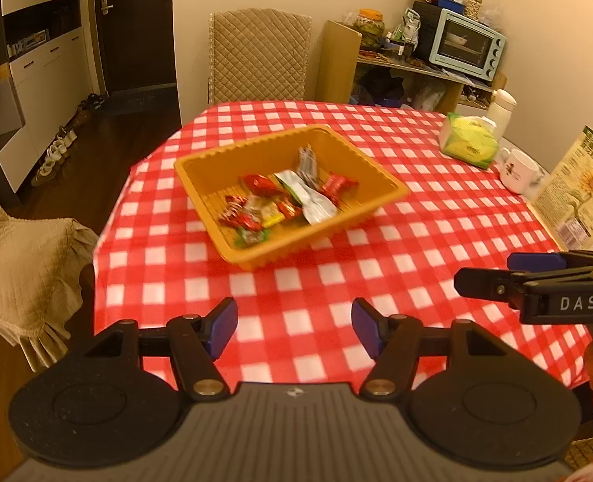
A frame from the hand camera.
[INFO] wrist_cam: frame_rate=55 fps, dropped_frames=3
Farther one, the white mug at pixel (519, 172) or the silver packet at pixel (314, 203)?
white mug
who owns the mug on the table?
Can't tell who owns it from the photo.
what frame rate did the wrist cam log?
The log shows a frame rate of 55 fps.
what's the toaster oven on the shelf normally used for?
baking or toasting food
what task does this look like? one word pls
sorting
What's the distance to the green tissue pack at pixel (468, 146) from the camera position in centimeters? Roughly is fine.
58
